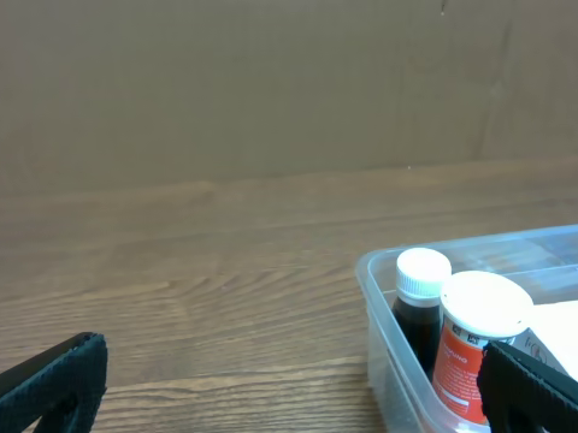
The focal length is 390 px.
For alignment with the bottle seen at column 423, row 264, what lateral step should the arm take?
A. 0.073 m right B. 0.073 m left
A
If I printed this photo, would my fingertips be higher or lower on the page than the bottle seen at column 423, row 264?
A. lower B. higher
A
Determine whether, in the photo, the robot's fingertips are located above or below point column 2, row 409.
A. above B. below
A
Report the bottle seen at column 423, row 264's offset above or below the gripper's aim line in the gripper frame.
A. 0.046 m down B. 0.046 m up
A
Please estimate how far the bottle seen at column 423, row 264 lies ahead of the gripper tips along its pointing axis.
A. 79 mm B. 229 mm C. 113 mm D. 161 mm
C
